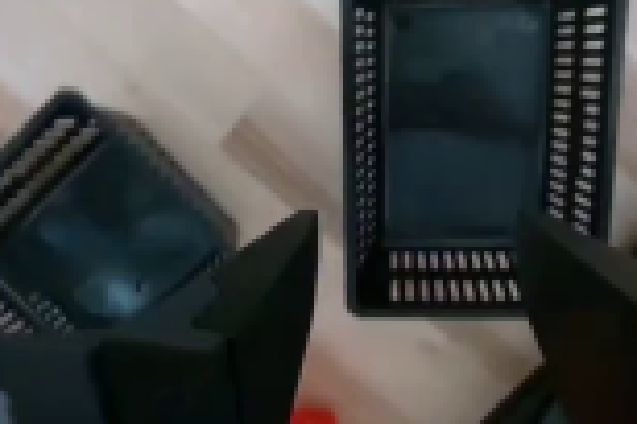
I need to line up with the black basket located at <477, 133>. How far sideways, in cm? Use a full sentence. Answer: Lining my fingers up with the black basket located at <477, 133> takes a sideways move of 4.7 centimetres right.
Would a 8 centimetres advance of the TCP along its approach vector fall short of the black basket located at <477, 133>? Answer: Yep
